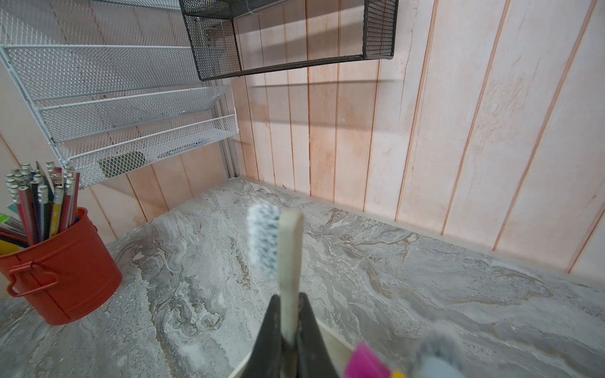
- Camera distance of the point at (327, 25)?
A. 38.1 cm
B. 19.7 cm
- A
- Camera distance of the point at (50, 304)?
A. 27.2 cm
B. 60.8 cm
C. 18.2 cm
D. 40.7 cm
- A
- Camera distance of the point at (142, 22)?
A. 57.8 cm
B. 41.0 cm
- B
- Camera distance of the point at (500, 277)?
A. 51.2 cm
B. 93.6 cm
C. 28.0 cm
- C
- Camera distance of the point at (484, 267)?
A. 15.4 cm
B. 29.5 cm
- B
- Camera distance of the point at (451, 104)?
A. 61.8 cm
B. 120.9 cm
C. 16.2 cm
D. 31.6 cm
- D
